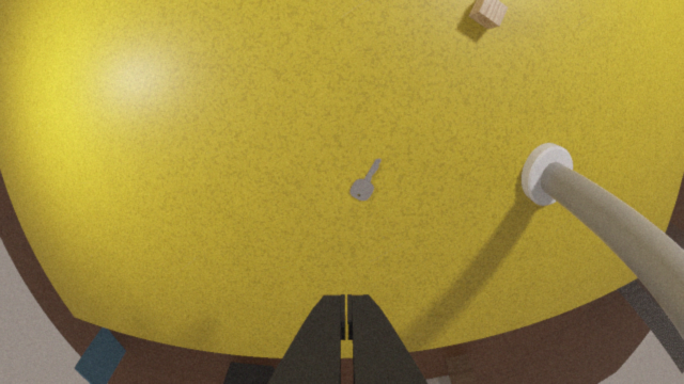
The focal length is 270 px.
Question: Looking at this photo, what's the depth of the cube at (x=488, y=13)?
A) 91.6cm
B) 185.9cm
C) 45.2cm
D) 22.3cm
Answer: D

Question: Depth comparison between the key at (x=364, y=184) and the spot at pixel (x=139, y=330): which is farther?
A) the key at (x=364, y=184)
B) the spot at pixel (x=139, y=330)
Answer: B

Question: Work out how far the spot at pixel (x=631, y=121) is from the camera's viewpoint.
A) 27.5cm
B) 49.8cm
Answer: A

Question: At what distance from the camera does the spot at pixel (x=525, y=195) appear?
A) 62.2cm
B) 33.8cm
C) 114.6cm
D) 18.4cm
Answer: B

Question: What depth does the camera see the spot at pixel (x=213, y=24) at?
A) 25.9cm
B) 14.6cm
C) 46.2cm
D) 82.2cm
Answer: A

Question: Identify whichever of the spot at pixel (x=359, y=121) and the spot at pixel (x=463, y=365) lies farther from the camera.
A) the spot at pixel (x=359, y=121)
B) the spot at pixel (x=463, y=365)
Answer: B

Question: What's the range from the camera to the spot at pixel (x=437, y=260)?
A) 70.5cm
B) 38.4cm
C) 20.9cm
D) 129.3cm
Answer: B

